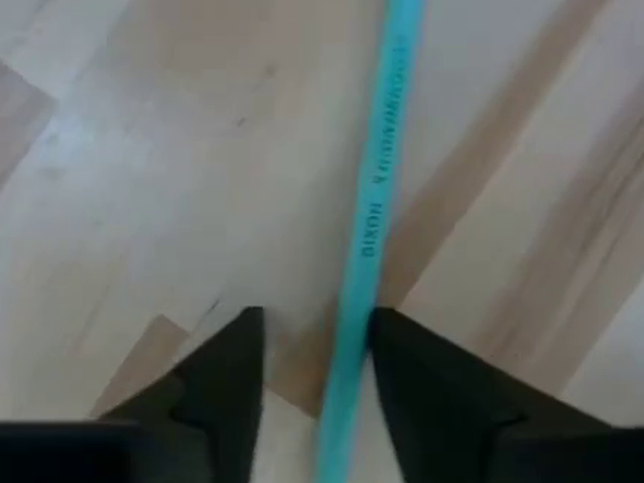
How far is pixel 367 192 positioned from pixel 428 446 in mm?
46

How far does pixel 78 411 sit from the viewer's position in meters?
0.091

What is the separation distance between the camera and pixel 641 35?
3.91 inches

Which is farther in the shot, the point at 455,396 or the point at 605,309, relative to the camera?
the point at 605,309

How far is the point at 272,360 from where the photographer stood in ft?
0.312

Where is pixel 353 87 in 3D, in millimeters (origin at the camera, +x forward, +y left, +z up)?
(93, -6, 29)

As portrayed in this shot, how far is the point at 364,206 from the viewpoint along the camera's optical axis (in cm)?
9.5

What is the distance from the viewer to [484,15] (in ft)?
0.313

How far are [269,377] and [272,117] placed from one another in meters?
0.051

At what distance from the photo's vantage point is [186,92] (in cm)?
9.0

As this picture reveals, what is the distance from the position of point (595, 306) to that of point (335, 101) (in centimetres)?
6.6

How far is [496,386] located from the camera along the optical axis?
0.071 meters

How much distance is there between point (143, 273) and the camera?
91 mm

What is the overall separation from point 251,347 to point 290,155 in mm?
37

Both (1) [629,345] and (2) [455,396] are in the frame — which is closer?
(2) [455,396]

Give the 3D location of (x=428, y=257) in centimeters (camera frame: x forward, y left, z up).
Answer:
(9.7, -2.1, -0.3)

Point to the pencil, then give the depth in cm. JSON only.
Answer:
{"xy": [373, 230], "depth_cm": 9.6}
